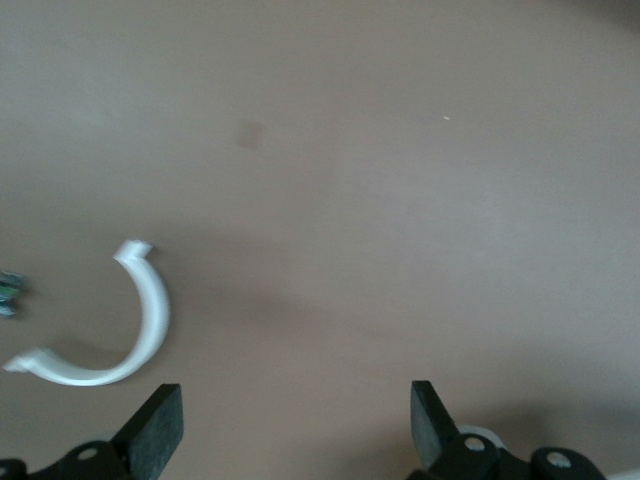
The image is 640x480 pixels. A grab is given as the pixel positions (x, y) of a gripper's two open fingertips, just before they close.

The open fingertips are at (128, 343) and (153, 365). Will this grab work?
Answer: Yes

